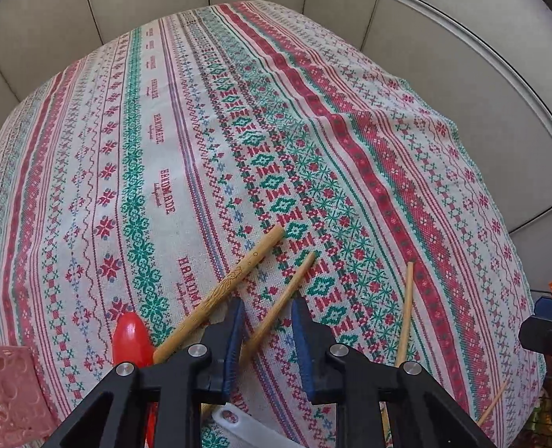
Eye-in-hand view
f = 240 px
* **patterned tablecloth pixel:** (189,143)
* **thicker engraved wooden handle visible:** Yes
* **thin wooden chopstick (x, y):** (280,305)
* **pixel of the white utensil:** (260,431)
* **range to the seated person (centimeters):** Can't see any seated person
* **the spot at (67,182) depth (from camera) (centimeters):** 15
